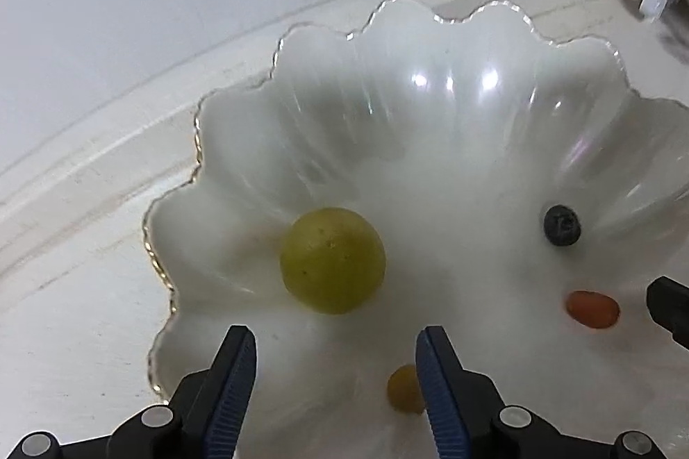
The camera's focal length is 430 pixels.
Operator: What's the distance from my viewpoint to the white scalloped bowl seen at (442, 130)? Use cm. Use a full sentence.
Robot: From where the picture was taken, the white scalloped bowl seen at (442, 130) is about 23.8 cm away.
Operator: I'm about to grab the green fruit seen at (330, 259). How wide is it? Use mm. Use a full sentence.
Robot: In reality, the green fruit seen at (330, 259) is 48 mm wide.
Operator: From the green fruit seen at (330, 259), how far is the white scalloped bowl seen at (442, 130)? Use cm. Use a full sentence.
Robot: The vector from the green fruit seen at (330, 259) to the white scalloped bowl seen at (442, 130) has a length of 11.3 cm.
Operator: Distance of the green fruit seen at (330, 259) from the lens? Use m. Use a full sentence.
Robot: The camera is separated from the green fruit seen at (330, 259) by 0.176 m.
